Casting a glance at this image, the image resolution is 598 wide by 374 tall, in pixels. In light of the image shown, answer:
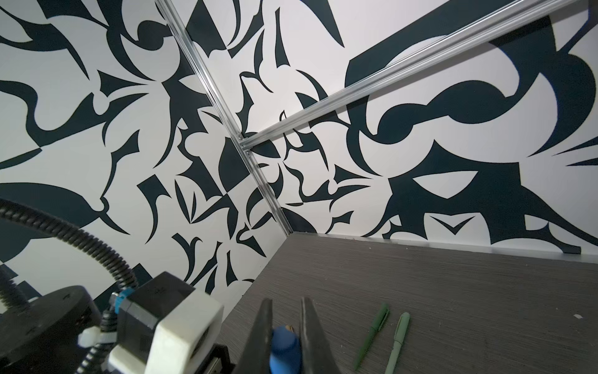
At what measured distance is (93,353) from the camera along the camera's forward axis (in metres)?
0.121

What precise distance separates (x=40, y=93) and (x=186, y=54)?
0.393 m

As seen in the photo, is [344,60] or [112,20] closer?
[344,60]

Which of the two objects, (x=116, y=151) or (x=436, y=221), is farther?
(x=116, y=151)

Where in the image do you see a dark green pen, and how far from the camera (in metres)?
[372,332], 0.425 metres

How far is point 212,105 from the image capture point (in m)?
0.772

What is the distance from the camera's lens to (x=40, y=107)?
0.486 m

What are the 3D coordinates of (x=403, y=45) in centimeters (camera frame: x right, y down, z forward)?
(21.9, -25.0, 38.9)

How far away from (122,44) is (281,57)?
1.522 ft

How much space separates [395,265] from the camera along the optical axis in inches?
21.01

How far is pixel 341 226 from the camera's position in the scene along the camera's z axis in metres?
0.744

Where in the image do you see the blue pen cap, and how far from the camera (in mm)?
(284, 346), 77 mm

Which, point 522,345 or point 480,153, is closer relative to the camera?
point 522,345

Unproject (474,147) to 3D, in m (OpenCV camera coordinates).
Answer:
(0.368, -0.077, 0.409)

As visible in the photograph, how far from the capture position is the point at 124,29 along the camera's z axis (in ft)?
1.994

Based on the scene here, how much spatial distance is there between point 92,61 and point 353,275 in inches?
34.59

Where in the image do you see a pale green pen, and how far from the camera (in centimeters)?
[397, 343], 38.7 centimeters

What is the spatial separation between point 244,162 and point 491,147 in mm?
716

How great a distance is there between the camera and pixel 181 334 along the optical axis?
10.1cm

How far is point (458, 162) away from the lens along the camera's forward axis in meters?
0.437
